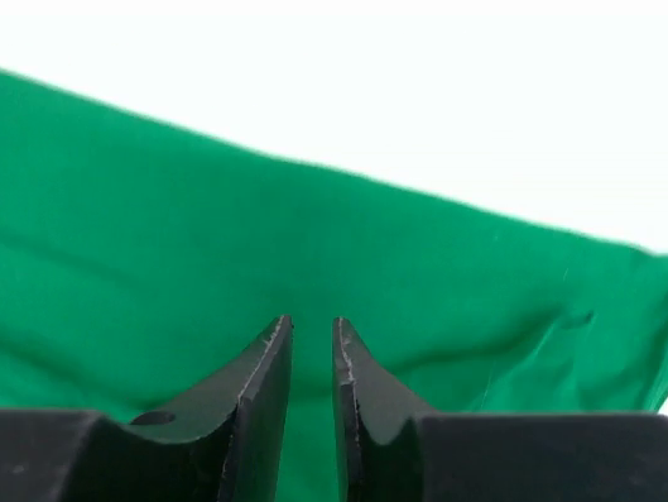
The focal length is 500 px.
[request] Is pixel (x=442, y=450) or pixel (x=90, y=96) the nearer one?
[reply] pixel (x=442, y=450)
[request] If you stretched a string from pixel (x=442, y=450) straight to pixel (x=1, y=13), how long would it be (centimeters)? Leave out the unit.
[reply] 26.2
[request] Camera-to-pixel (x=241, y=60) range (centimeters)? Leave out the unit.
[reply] 21.9
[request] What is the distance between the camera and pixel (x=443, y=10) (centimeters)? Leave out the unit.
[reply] 22.5
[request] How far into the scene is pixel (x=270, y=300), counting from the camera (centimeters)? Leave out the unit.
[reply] 21.2
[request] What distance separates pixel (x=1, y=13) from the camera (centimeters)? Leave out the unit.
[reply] 21.5
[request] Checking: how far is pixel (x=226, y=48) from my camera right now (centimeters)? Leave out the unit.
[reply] 21.9
